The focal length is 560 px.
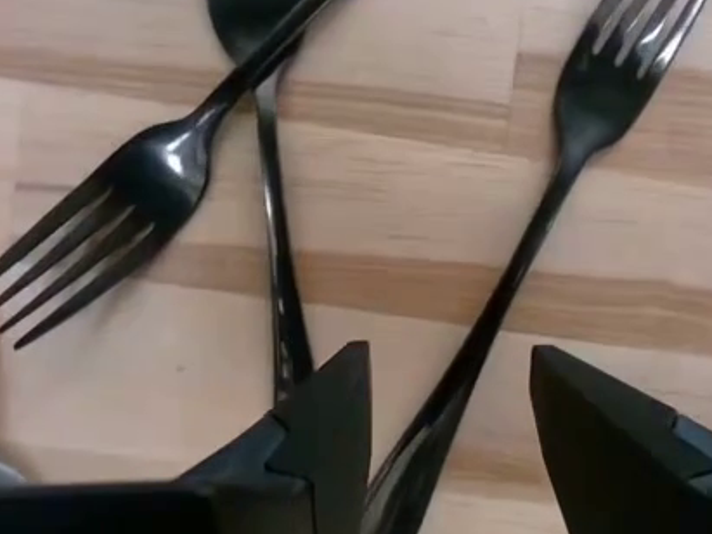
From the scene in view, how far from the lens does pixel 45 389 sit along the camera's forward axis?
147 mm

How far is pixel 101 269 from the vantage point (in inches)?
5.67

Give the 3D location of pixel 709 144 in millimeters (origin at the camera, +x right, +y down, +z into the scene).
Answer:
(93, -32, 138)

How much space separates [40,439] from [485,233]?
0.403ft

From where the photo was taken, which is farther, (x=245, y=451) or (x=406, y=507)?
(x=406, y=507)

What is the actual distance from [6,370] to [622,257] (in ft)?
0.518

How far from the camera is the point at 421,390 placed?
14.3cm

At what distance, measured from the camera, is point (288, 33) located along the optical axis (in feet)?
0.460

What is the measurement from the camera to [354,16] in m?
0.141

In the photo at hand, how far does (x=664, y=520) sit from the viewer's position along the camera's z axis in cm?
6.0

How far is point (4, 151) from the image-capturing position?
0.145 metres

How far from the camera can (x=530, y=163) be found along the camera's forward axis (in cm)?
14.1

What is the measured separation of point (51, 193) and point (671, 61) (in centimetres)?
16.0

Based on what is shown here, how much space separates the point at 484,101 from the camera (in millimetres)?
141

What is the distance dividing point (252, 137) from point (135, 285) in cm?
4.7

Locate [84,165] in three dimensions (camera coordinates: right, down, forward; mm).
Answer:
(-66, -25, 145)

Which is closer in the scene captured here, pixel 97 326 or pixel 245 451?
pixel 245 451

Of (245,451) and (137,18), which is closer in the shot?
(245,451)

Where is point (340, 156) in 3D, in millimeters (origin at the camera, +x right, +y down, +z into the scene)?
(-4, -28, 142)

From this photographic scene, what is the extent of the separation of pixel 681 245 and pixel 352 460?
0.109m

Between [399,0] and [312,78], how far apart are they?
2.9 cm
